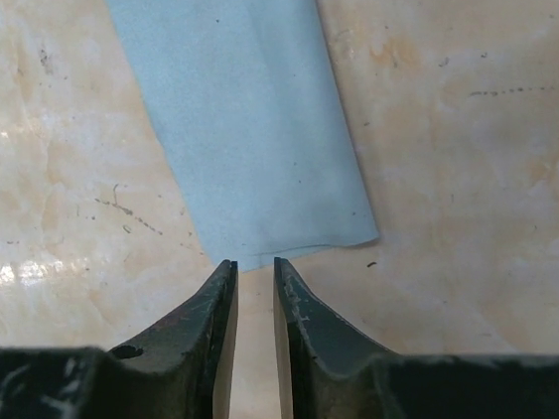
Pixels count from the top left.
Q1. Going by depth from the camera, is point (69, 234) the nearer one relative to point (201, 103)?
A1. No

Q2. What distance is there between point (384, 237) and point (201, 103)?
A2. 3.3 inches

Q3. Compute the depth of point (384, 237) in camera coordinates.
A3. 6.2 inches

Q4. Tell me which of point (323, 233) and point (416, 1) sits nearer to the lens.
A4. Point (416, 1)

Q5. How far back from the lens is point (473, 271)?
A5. 6.1 inches

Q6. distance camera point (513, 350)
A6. 6.3 inches

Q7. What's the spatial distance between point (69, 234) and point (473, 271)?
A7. 6.5 inches

